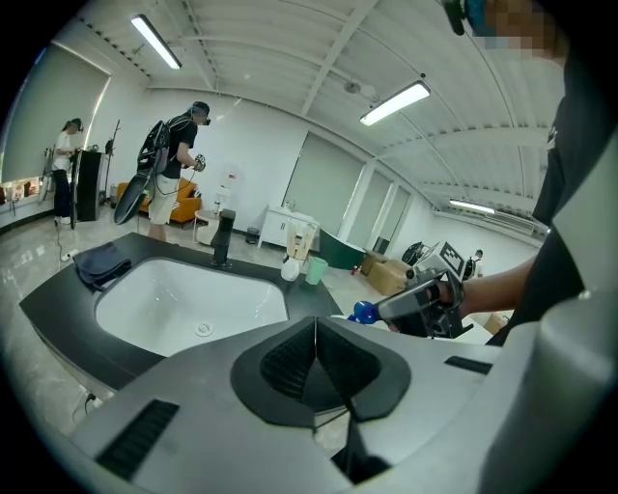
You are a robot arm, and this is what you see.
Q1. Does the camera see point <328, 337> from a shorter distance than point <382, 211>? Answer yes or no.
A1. Yes

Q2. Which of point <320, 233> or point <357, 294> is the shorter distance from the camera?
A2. Point <357, 294>

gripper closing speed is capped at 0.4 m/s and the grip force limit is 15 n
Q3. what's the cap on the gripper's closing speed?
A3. 0.4 m/s

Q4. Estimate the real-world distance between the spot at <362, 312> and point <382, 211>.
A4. 4.10 m

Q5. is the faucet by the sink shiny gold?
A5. no, it's black

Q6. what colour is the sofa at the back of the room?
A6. the sofa is orange.

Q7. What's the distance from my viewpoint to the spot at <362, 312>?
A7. 0.19 m

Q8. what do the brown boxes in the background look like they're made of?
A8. cardboard

